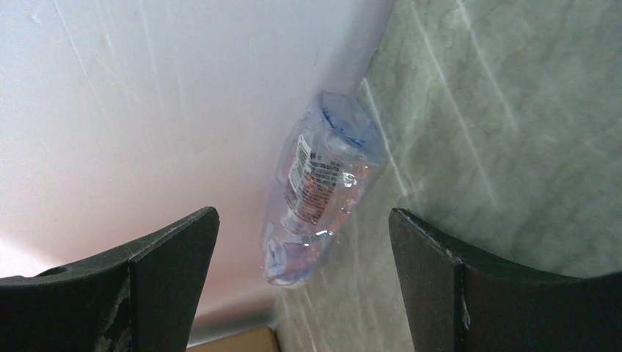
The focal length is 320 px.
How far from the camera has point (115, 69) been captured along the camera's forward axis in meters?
0.125

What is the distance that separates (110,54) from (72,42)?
12mm

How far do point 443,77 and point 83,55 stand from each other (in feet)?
0.438

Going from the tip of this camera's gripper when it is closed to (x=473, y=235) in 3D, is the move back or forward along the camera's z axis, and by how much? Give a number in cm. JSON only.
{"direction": "back", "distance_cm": 3.5}

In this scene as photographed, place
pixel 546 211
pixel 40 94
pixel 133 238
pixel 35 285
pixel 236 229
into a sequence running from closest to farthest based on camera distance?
pixel 35 285 < pixel 546 211 < pixel 40 94 < pixel 133 238 < pixel 236 229

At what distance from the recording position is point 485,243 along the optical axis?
110mm

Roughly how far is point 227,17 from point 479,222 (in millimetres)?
121

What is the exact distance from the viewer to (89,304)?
6.5 centimetres

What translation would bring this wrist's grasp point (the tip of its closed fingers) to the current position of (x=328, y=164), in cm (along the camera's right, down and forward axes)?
(1.1, -2.3, -0.2)

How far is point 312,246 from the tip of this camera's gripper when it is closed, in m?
0.052

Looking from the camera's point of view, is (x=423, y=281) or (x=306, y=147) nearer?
(x=423, y=281)

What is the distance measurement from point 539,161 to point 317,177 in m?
0.088

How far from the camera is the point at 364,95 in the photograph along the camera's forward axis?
0.166 m

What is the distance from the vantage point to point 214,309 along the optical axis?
1.479 ft

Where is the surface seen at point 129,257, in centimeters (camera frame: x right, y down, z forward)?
(-5.0, 2.2, 8.4)

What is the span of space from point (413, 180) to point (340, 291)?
13.4cm

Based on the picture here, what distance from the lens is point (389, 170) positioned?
0.157 meters

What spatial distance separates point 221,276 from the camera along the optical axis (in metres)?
0.349

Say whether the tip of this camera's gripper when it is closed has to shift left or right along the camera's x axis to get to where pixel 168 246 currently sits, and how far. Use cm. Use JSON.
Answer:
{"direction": "left", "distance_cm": 4.1}

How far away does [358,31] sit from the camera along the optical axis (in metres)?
0.143

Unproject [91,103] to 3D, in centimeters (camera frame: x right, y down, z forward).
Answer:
(-9.6, -3.1, 13.4)

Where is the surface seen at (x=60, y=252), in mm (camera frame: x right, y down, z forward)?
(-178, 54, 218)

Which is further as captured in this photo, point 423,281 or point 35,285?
point 423,281

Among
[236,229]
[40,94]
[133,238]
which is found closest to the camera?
[40,94]

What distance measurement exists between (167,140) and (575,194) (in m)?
0.168

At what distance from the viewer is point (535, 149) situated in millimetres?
89
